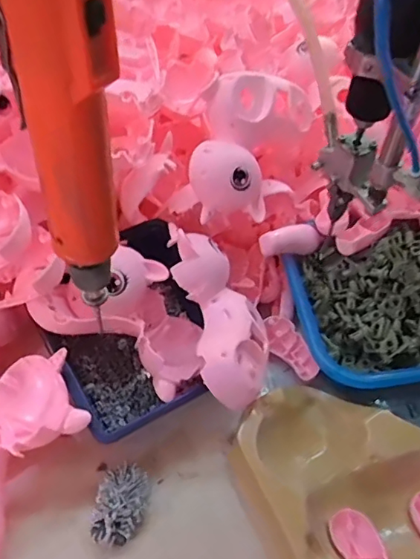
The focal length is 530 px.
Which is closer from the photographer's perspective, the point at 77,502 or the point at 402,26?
the point at 402,26

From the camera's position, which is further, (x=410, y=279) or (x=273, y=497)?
(x=410, y=279)

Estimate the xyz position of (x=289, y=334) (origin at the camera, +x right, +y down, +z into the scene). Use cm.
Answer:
(7.4, 5.1, 48.9)

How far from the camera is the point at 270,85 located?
1.525ft

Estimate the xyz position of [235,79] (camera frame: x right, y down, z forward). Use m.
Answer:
(0.021, -0.163, 0.445)

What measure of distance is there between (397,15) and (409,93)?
1.38 inches

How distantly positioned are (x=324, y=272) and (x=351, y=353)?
8.1cm

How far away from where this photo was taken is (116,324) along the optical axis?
1.413ft

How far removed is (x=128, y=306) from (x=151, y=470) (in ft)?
0.43

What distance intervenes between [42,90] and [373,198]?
21.1 cm

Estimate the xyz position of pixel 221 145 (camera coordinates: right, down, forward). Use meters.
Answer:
(0.009, -0.110, 0.446)

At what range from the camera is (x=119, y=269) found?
1.398 ft

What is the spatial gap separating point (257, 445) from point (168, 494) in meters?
0.09

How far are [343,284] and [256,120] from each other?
163 millimetres

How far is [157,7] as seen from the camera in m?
0.57

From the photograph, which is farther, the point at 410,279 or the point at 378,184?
the point at 410,279

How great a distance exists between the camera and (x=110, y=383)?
453 millimetres

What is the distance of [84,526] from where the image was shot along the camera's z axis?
15.19 inches

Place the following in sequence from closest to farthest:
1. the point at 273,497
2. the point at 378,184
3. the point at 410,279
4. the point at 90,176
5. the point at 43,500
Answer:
the point at 90,176 < the point at 378,184 < the point at 273,497 < the point at 43,500 < the point at 410,279

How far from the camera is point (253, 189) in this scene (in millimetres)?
461

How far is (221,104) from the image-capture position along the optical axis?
44.6 centimetres

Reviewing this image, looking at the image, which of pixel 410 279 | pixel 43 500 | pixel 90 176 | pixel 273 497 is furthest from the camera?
pixel 410 279

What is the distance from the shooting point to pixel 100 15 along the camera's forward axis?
0.627 ft
